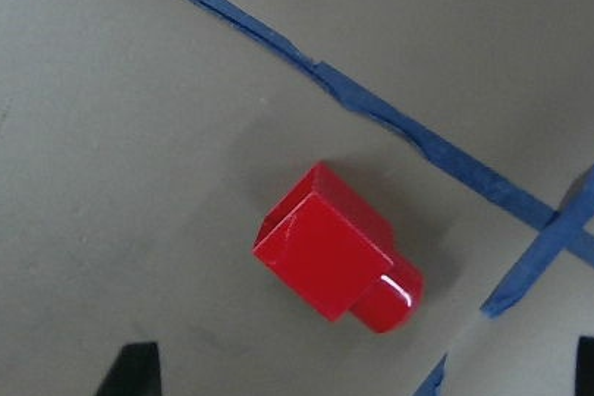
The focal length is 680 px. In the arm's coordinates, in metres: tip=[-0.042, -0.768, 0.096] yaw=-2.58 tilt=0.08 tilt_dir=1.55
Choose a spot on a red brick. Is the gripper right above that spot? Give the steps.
Red brick: pixel (338, 248)
Going straight down, the gripper lands at: (360, 262)
Gap right in the picture ≈ -0.007 m
Gap up in the picture ≈ 0.004 m
Picture right, in the arm's axes = (cos(yaw), sin(yaw)) = (cos(-2.58), sin(-2.58)) = (-0.846, -0.533)
Picture up, in the arm's axes = (-sin(yaw), cos(yaw)) = (0.533, -0.846)
Move = gap right × picture right + gap up × picture up = -0.007 × (-0.846, -0.533) + 0.004 × (0.533, -0.846) = (0.008, 0.000) m
Target = tip + move = (-0.042, -0.768) + (0.008, 0.000) = (-0.034, -0.768) m
Distance to move = √(0.008² + 0.000²) = 0.008 m
Lined up (within 0.02 m)? 0.008 < 0.02, so yes
